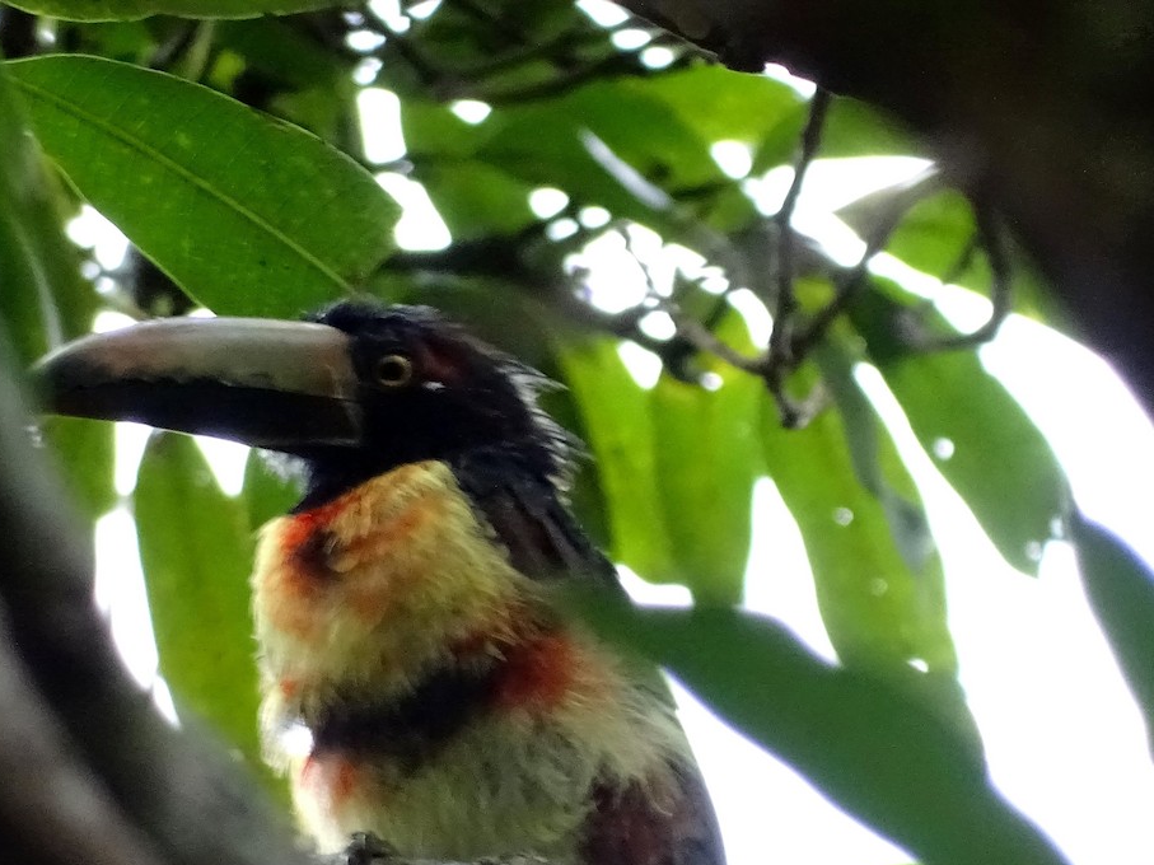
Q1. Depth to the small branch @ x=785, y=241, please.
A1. 37.5 in, roughly.

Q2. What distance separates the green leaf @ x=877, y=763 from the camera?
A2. 22.0 in from the camera.

